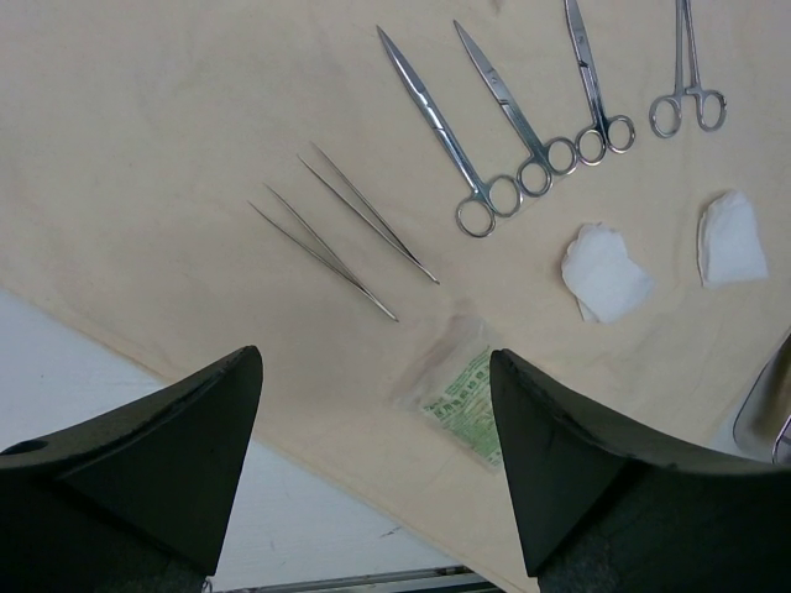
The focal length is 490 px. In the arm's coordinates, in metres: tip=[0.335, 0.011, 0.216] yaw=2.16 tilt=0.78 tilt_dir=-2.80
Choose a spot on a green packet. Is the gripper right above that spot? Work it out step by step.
Green packet: at (449, 392)
Spot straight below the gripper: (325, 288)
Error right in the image ≈ 0.085 m
Error up in the image ≈ -0.074 m
Image right, in the arm's axes = (cos(yaw), sin(yaw)) = (cos(2.16), sin(2.16)) = (-0.556, 0.831)
Image up, in the arm's axes = (-sin(yaw), cos(yaw)) = (-0.831, -0.556)
Move = error right * image right + error up * image up = 0.085 * (-0.556, 0.831) + (-0.074) * (-0.831, -0.556) = (0.014, 0.112) m
Goal = tip + move = (0.335, 0.011) + (0.014, 0.112) = (0.349, 0.123) m
Distance to move = sqrt(0.014^2 + 0.112^2) = 0.113 m
Lined up (within 0.02 m)? 0.113 >= 0.02, so no
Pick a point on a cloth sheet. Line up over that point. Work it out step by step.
Cloth sheet: at (150, 111)
Spot straight below the gripper: (325, 288)
Error right in the image ≈ -0.107 m
Error up in the image ≈ 0.114 m
Image right, in the arm's axes = (cos(yaw), sin(yaw)) = (cos(2.16), sin(2.16)) = (-0.556, 0.831)
Image up, in the arm's axes = (-sin(yaw), cos(yaw)) = (-0.831, -0.556)
Move = error right * image right + error up * image up = -0.107 * (-0.556, 0.831) + 0.114 * (-0.831, -0.556) = (-0.035, -0.152) m
Goal = tip + move = (0.335, 0.011) + (-0.035, -0.152) = (0.300, -0.141) m
Distance to move = sqrt((-0.035)^2 + (-0.152)^2) = 0.156 m
Lined up before the move (within 0.02 m)? 0.156 >= 0.02, so no
